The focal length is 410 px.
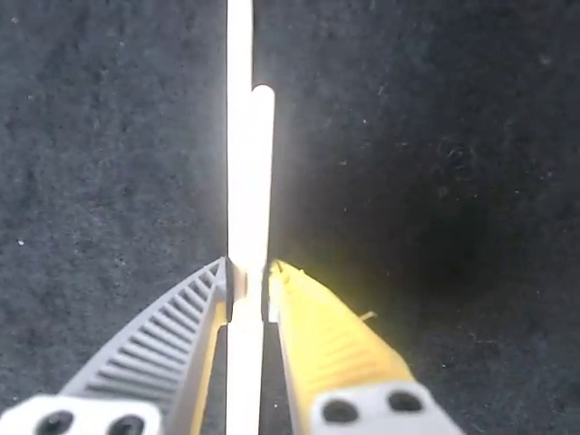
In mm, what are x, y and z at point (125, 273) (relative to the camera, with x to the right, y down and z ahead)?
(-45, 18, 120)

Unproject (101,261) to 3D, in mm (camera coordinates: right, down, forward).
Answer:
(-51, 14, 119)

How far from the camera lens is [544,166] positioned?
0.336 ft

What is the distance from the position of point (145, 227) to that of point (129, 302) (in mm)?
26

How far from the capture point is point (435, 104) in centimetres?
9.8

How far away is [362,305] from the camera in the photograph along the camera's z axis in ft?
0.395

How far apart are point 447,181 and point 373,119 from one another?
25 mm

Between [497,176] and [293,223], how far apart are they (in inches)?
2.09

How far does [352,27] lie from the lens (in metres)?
0.091

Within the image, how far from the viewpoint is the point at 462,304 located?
0.388ft

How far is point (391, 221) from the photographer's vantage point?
110 millimetres

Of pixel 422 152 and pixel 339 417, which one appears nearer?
pixel 339 417

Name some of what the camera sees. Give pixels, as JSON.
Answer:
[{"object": "pale wooden chopstick", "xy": [240, 136]}]

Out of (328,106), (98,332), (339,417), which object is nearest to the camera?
(339,417)

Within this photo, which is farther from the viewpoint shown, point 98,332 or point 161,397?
point 98,332

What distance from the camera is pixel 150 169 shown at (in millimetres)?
107

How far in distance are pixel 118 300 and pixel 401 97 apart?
9.7 cm

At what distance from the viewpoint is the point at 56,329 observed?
0.423 feet
